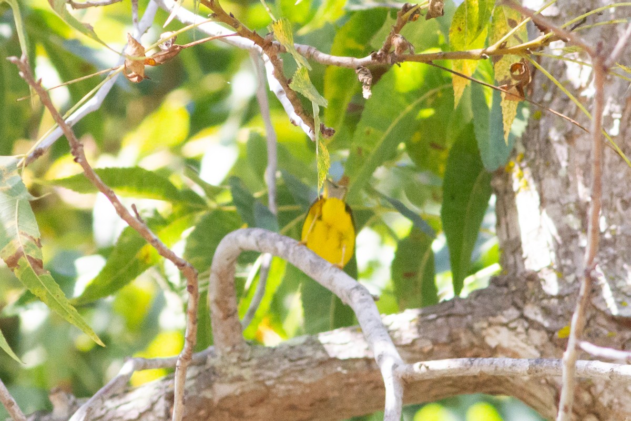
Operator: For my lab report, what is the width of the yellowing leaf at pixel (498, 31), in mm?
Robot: 30 mm.
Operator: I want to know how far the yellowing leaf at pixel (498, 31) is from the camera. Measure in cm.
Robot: 74 cm.
